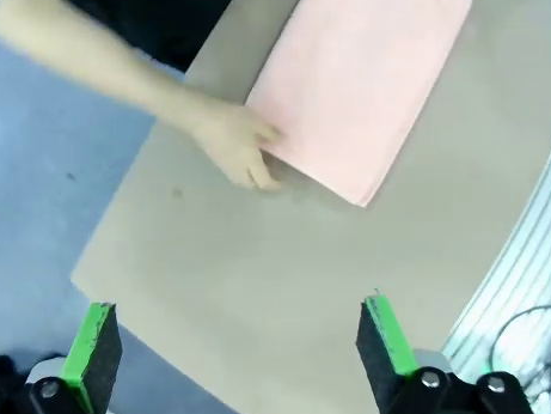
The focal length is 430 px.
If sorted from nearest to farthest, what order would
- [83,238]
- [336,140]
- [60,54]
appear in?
[60,54] → [336,140] → [83,238]

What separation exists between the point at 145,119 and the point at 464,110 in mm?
1334

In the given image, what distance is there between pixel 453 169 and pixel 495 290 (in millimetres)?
288

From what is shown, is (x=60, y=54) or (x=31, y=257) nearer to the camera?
(x=60, y=54)

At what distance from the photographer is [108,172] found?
1693mm

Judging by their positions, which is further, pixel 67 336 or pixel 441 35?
pixel 67 336

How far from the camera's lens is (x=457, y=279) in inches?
25.01

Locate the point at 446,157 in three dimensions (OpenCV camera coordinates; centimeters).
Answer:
(26.8, -7.5, 64.1)

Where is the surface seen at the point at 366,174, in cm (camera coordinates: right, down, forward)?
(13.9, -4.9, 65.0)

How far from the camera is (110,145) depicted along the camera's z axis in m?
1.693

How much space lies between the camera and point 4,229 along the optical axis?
1791 mm

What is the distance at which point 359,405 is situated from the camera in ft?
2.150

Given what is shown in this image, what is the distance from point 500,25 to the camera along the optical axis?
624 millimetres

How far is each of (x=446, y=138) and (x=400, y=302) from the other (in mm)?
264

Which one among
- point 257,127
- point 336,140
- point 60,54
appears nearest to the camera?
point 60,54

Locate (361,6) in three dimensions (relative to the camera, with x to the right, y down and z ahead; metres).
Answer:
(0.145, -0.324, 0.650)

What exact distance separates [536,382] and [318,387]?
461 millimetres

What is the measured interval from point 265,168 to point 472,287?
0.373 meters

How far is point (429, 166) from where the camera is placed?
0.646 metres

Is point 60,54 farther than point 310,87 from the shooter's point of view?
No

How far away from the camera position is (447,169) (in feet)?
2.103

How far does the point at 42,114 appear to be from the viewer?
5.784 feet

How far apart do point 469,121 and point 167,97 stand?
458mm
